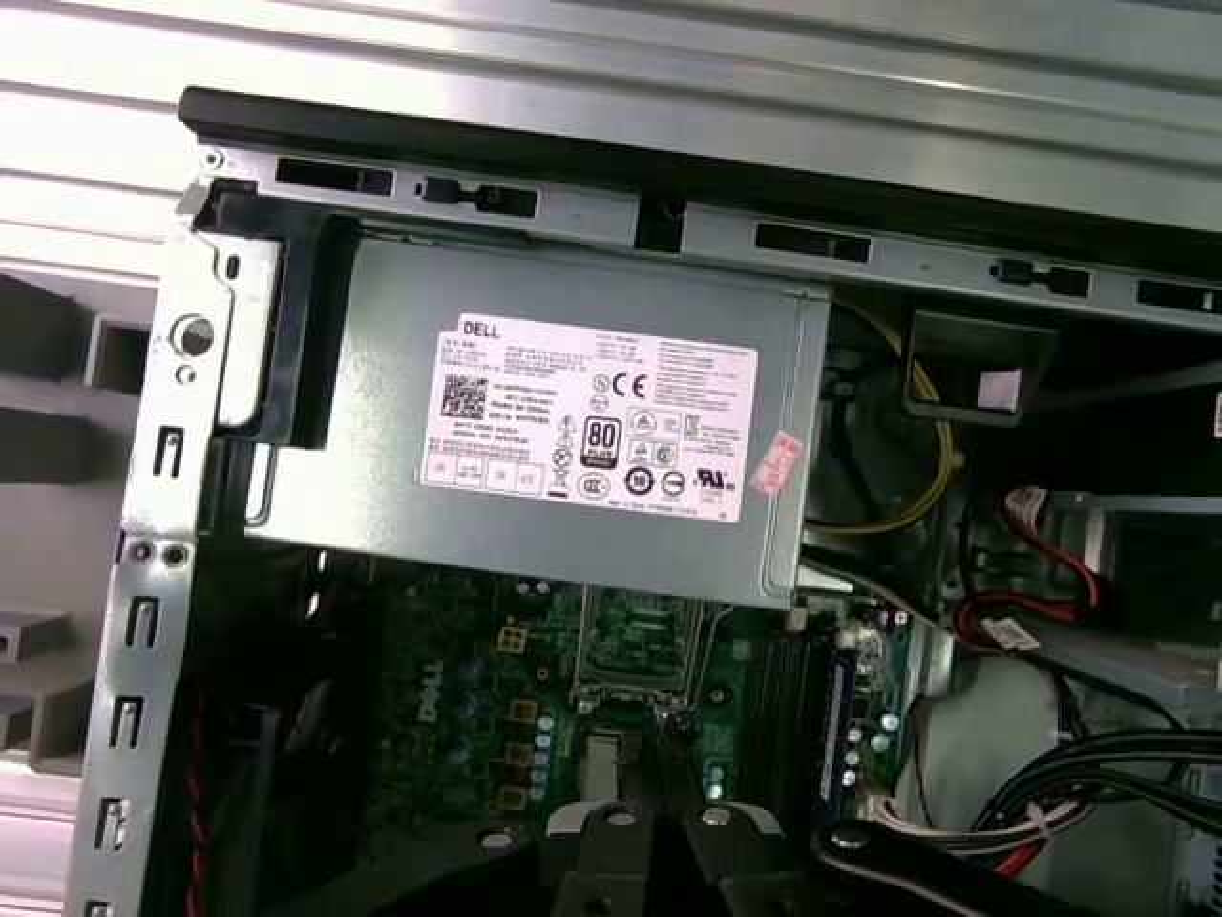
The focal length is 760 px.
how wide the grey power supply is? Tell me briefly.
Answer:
Close to 7.9 cm.
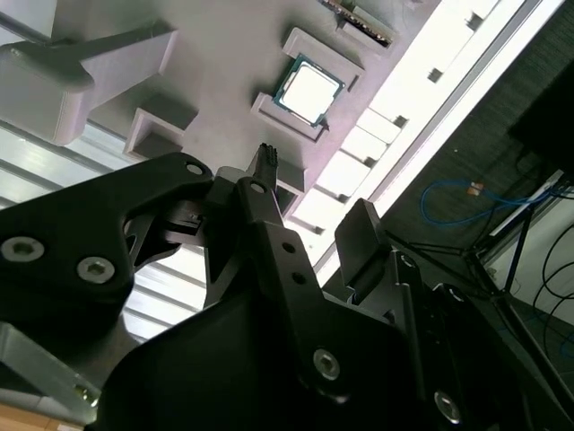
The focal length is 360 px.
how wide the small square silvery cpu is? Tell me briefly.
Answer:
Close to 3.6 cm.
